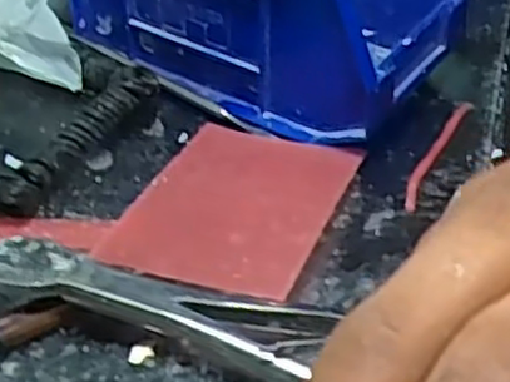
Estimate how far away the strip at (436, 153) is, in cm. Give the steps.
Edge pixels: (464, 102), (404, 208)
Physical size ≈ 5.3 cm
Size in pixels = √((464 - 404)² + (208 - 102)²) = 122 px
Focal length ≈ 880 px
Depth = focal length × physical size / size in pixels = 880 × 5.3 / 122 = 38.2 cm
